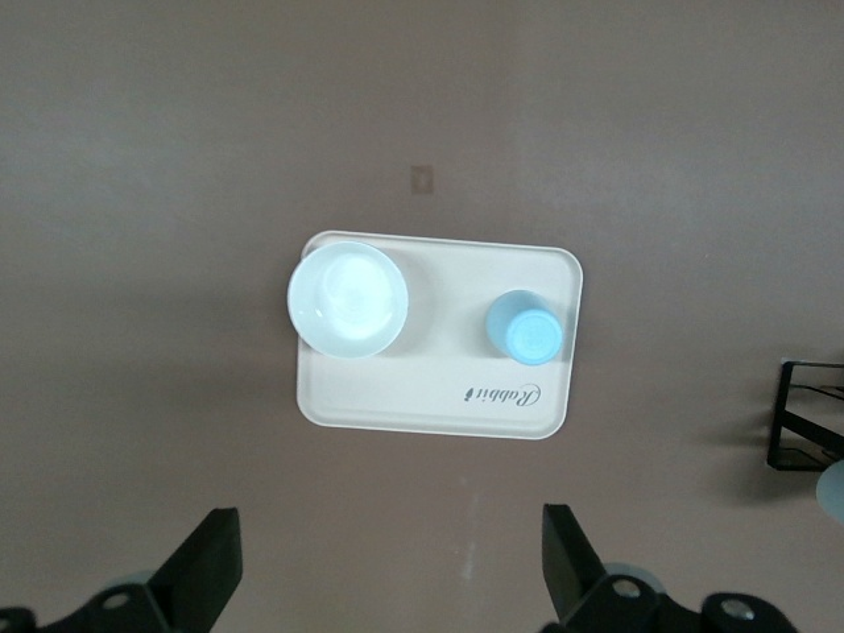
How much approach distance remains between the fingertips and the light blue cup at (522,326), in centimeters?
32.9 cm or so.
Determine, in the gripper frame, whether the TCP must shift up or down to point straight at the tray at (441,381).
Go down.
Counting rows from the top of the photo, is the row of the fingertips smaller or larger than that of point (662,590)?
The row number is smaller for the fingertips.
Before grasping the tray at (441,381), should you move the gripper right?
yes
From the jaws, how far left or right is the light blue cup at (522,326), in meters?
About 0.102 m to the right.
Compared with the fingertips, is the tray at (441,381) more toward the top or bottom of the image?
The tray at (441,381) is closer to the top edge than the fingertips.
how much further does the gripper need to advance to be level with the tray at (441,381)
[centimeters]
About 41.5 cm.
